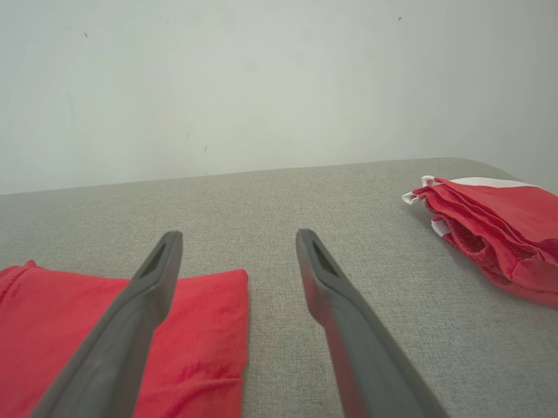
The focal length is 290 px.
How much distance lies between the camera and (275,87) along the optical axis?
0.557 metres

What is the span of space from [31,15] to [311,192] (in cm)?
60.8

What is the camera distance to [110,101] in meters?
0.556

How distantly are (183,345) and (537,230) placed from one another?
258 mm

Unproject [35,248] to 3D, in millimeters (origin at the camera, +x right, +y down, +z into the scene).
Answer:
(-273, 44, 287)

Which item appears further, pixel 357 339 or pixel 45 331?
pixel 45 331

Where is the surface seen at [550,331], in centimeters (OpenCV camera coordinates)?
(18.0, 8.2, 19.4)

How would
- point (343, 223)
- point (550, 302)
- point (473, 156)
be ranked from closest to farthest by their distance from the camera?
point (550, 302), point (343, 223), point (473, 156)

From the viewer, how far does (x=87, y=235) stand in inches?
11.94

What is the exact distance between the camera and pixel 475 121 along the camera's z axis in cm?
59.4

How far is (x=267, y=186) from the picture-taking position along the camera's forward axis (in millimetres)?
399

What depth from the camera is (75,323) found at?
178 millimetres

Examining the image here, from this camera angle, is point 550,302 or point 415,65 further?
point 415,65

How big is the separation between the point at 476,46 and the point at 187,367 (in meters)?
0.662

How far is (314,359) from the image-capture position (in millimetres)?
182

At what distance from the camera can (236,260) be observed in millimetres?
258

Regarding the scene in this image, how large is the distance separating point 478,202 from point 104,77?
631 mm

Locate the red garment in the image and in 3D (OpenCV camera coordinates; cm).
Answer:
(51, 337), at (-15.2, 8.6, 16.8)
